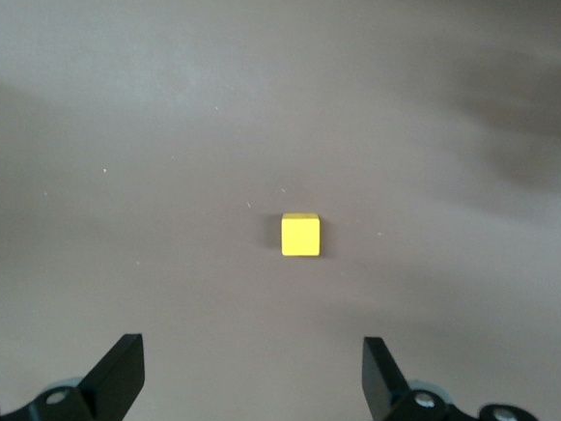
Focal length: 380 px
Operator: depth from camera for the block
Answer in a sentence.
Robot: From where the picture was taken, the block is about 49.4 centimeters away.
